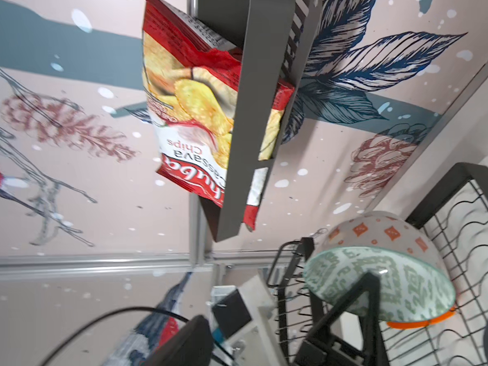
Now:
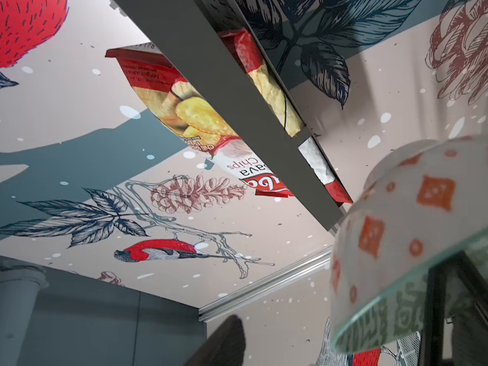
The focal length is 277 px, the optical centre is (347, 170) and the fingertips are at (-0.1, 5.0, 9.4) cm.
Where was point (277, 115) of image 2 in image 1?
[263, 142]
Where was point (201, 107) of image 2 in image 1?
[200, 93]
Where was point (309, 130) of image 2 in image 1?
[270, 161]
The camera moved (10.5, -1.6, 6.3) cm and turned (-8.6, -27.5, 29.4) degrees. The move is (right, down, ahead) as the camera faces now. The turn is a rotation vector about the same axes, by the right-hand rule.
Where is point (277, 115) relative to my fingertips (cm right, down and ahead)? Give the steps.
Same point in image 1: (263, 142)
Lens distortion: small
Corrected for the turn = (263, 142) rotated by (8.6, 27.5, -29.4) degrees = (380, 113)
Parallax in x = 380 - 277 = 103 px
Pixels from centre = 380 - 347 = 33 px
Depth = (focal length × move right - pixels from centre × move ahead) / parallax = (277 × 10.5 - 33 × 6.3) / 103 = (2908.5 - 207.9) / 103 = 2700.6 / 103 = 26.2 cm
Right of the camera ≈ -6.7 cm
Down from the camera ≈ -4.9 cm
From the fingertips = (right, down, depth) - fingertips = (-6.7, -4.9, 26.2) - (-0.1, 5.0, 9.4) = (-6.6, -9.9, 16.8) cm
Between the fingers? no
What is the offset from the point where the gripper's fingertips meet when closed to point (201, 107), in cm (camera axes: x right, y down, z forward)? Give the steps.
Same point in image 1: (200, 93)
Lens distortion: small
Corrected for the turn = (200, 93) rotated by (8.6, 27.5, -29.4) degrees = (312, 105)
Parallax in x = 312 - 201 = 111 px
Pixels from centre = 312 - 347 = -35 px
Depth = (focal length × move right - pixels from centre × move ahead) / parallax = (277 × 10.5 - (-35) × 6.3) / 111 = (2908.5 - (-220.5)) / 111 = 3129 / 111 = 28.2 cm
Right of the camera ≈ -15.0 cm
Down from the camera ≈ -6.0 cm
From the fingertips = (right, down, depth) - fingertips = (-15.0, -6.0, 28.2) - (-0.1, 5.0, 9.4) = (-14.9, -11.0, 18.8) cm
Between the fingers? no
